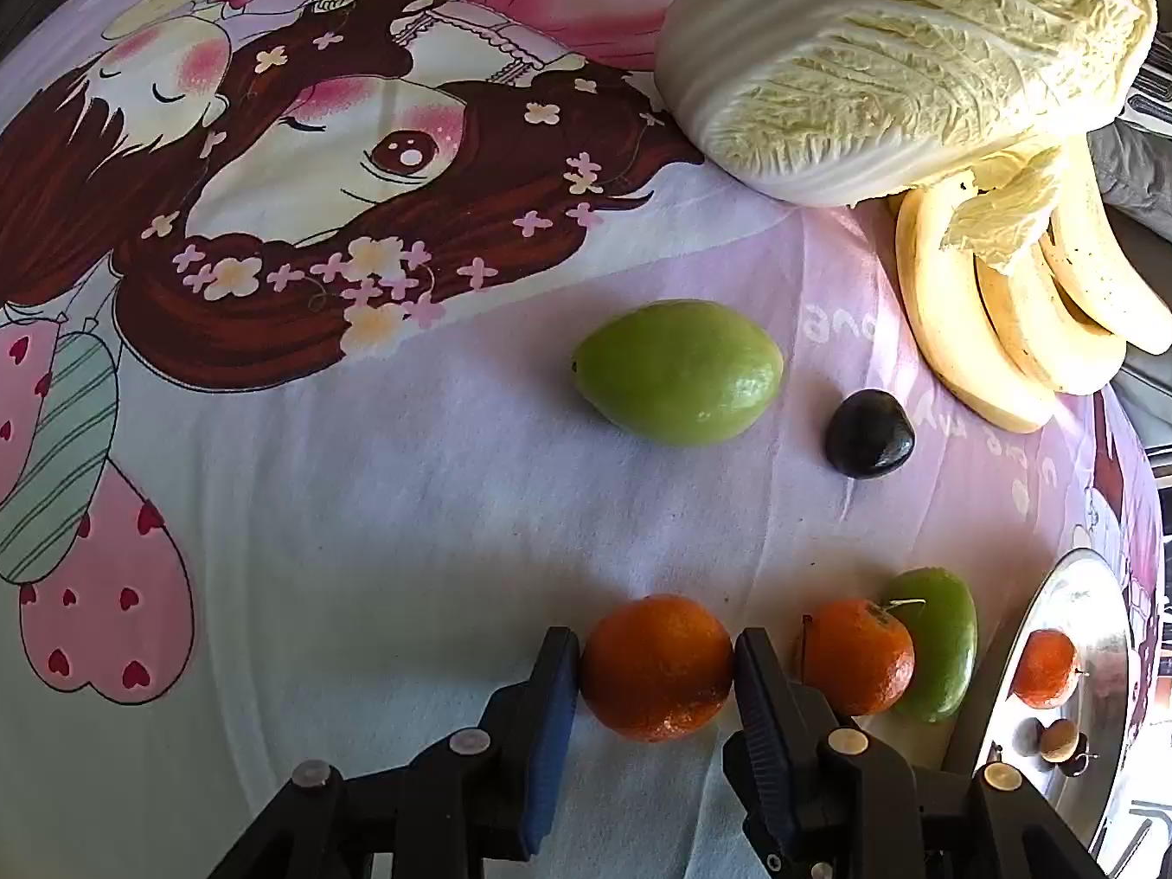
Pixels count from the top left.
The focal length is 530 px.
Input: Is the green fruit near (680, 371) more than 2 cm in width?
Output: Yes.
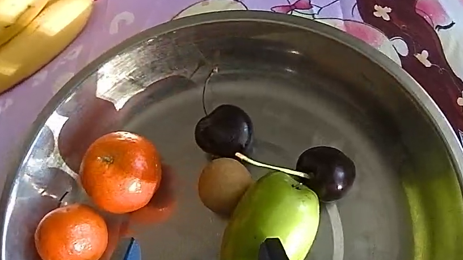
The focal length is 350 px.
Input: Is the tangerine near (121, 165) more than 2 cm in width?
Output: Yes.
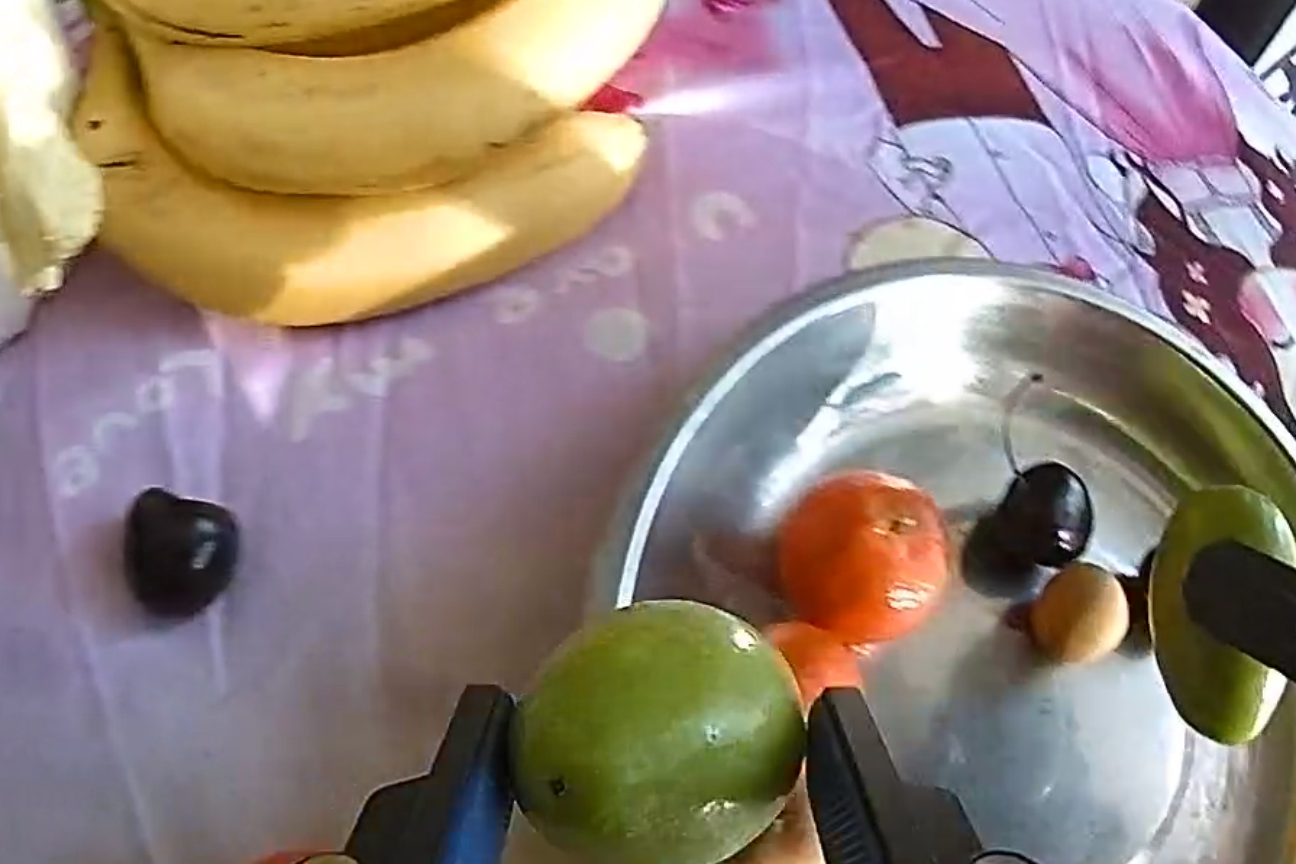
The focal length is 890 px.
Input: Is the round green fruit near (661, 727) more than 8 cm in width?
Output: No.
